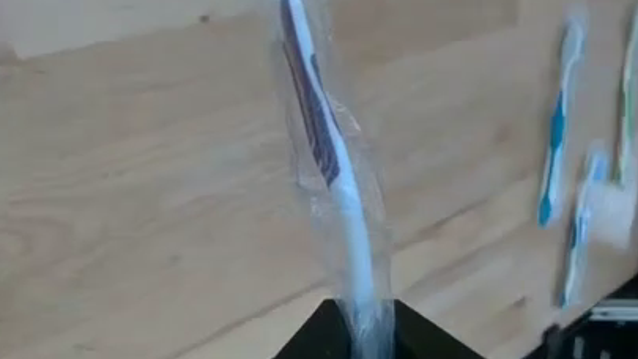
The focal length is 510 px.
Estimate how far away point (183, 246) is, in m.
0.303
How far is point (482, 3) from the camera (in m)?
0.368
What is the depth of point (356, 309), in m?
0.095
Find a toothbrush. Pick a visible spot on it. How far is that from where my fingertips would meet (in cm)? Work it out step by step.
Where the fingertips would meet: pixel (361, 317), depth ≈ 11.0 cm
Toothbrush: pixel (574, 41), depth ≈ 43.8 cm
Forward = object depth − fingertip depth = 43.8 − 11.0 = 32.8 cm
Right of the fingertips ≈ 21.4 cm
Down from the fingertips ≈ -18.1 cm
Straight-line distance = √(forward² + right² + down²) = √(32.8² + 21.4² + (-18.1)²) = 43.1 cm
